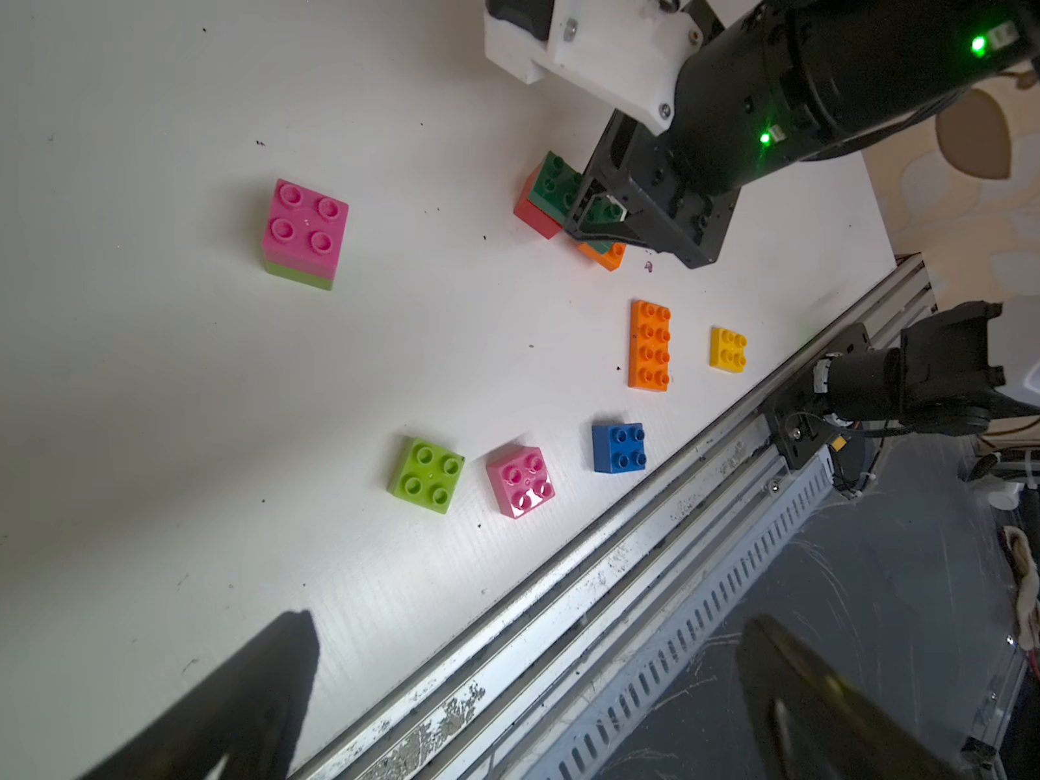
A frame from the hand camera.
What camera-frame translation would place the small orange brick seen at [648, 334] exactly where the pink brick seen at [522, 485] is (left/right, up/down, forward/back)? (Unit: inches) Use signs: + is right and down and forward. -> (-3.8, +3.7, -2.6)
Is the pink brick seen at [522, 485] less than 3 inches wide? Write 1 for yes and 0 for no. -> 1
